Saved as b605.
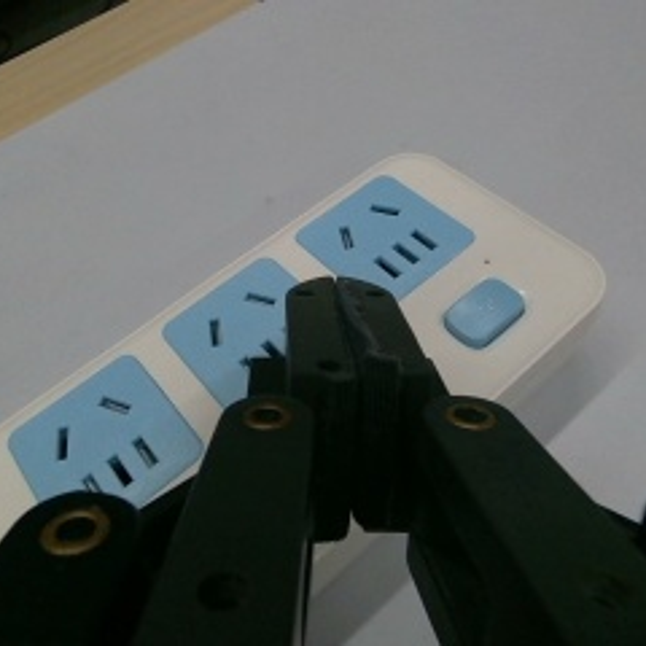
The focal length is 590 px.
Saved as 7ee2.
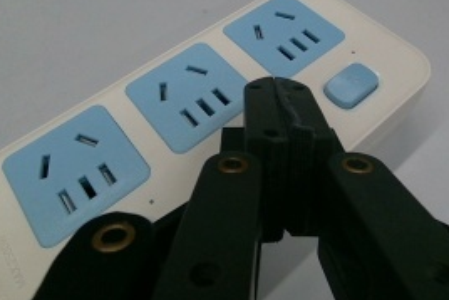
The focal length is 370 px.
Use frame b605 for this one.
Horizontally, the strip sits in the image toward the left.
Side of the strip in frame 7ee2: right.
